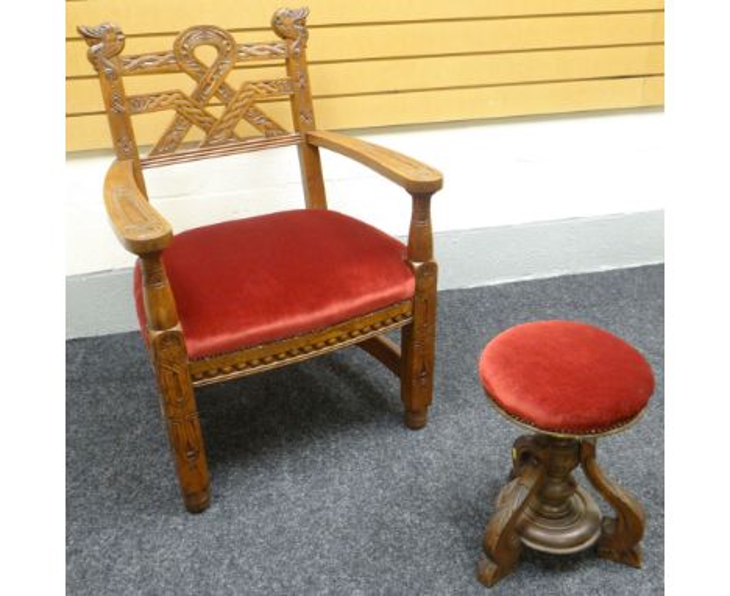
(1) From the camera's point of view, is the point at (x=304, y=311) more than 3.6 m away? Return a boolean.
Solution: false
